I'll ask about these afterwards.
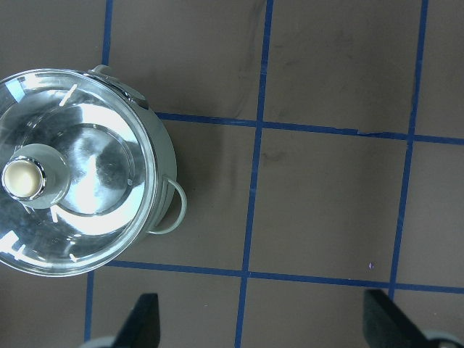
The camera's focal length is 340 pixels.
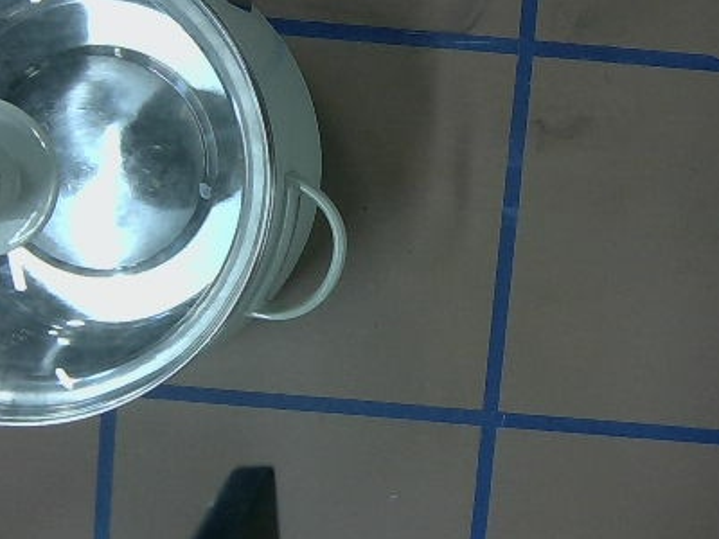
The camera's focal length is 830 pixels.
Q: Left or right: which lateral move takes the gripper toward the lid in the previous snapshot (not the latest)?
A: Left
